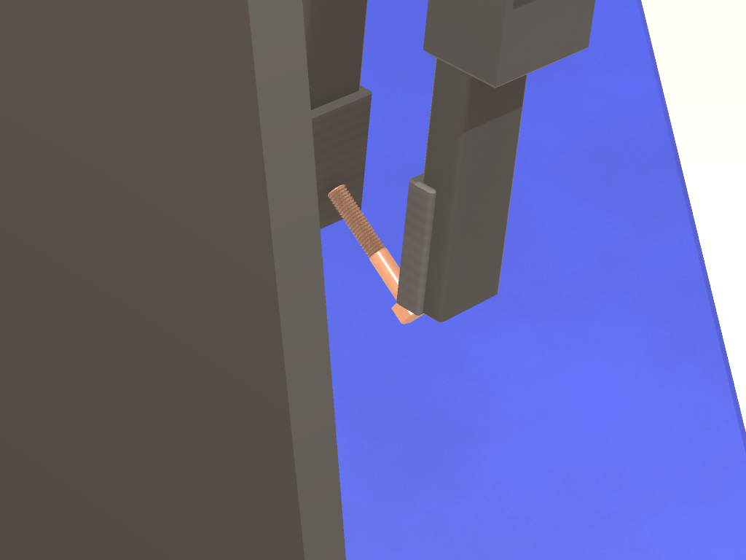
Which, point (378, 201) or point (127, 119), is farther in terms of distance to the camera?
point (378, 201)

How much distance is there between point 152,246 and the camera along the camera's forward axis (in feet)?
1.076

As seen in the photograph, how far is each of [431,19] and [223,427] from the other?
16.7cm

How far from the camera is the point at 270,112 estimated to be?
281 mm

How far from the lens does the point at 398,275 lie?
0.550 m

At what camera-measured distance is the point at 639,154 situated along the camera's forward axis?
0.761 metres

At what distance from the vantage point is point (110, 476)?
0.400 meters

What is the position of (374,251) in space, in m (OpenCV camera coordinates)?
(0.000, -0.007, 0.551)

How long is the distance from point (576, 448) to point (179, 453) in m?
0.331

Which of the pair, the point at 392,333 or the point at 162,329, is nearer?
the point at 162,329

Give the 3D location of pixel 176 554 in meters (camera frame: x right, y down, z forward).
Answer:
(-0.033, 0.046, 0.396)

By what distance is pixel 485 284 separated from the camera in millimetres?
536

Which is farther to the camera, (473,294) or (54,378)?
(473,294)

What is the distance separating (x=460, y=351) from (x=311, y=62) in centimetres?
19.4

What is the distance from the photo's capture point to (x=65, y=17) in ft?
1.006

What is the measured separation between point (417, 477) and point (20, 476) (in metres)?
0.253

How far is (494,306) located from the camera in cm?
72.1
